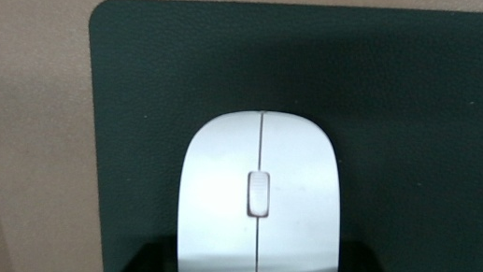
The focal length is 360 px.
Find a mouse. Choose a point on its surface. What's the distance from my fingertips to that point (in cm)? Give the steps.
Where the fingertips would meet: at (257, 269), depth ≈ 16.4 cm
Mouse: at (260, 193), depth ≈ 12.7 cm
Forward = object depth − fingertip depth = 12.7 − 16.4 = -3.7 cm
Right of the fingertips ≈ 0.3 cm
Down from the fingertips ≈ -4.1 cm
Straight-line distance = √(forward² + right² + down²) = √((-3.7)² + 0.3² + (-4.1)²) = 5.5 cm
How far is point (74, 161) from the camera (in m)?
0.146
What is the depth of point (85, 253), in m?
0.153
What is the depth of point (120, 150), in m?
0.143
